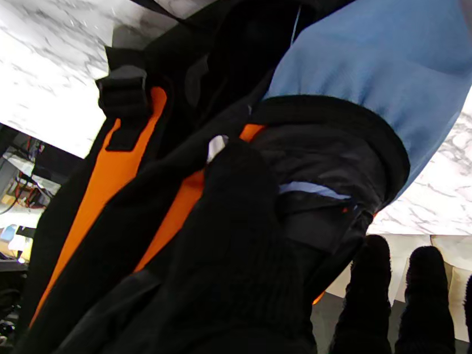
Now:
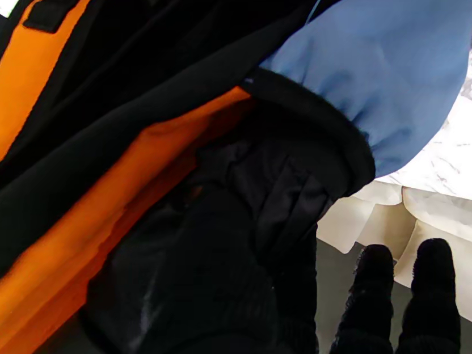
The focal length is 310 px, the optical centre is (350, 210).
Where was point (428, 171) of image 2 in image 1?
[459, 214]
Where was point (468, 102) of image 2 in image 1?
out of view
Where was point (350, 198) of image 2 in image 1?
hidden
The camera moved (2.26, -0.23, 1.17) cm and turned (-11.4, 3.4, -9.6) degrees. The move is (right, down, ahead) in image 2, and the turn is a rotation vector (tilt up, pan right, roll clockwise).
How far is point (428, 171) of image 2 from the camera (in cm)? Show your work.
In image 1: (459, 214)
Lens distortion: small
Corrected for the turn = (459, 214) rotated by (11.4, -3.4, 9.6) degrees = (443, 169)
Parallax in x = 443 - 428 = 15 px
Pixels from centre = 443 - 350 = 93 px
Depth = (focal length × move right - pixels from centre × move ahead) / parallax = (310 × 2.26 - 93 × 1.17) / 15 = (700.6 - 108.81) / 15 = 591.79 / 15 = 39.5 cm
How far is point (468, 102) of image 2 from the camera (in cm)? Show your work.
In image 1: out of view, so can't triangulate
Depth ≈ 23.4 cm
